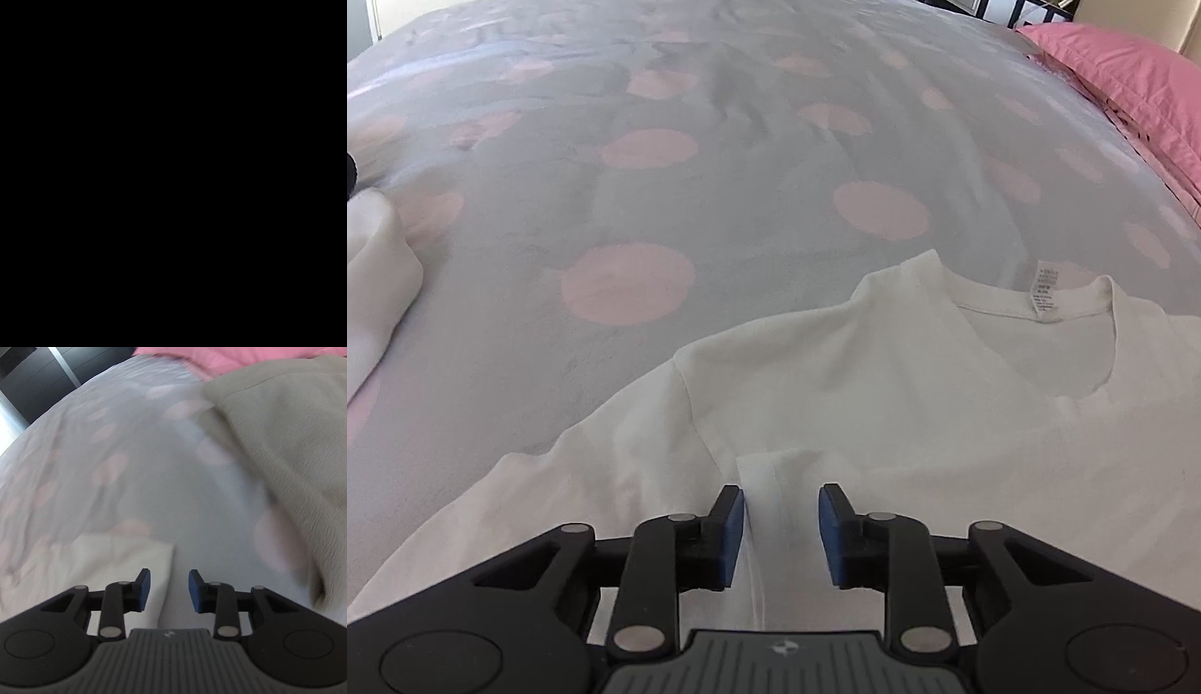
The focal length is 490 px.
depth of pixel (471, 125): 366 mm.
sensor-to-spotted bed seen at (651, 205) distance: 301 mm.
the white T-shirt seen at (913, 389) vs pixel (898, 473) nearer: Pixel (898, 473).
pixel (1130, 320) camera range: 310 mm.
distance from camera to pixel (800, 65): 519 mm.
which nearer pixel (699, 616) vs pixel (637, 193): Pixel (699, 616).
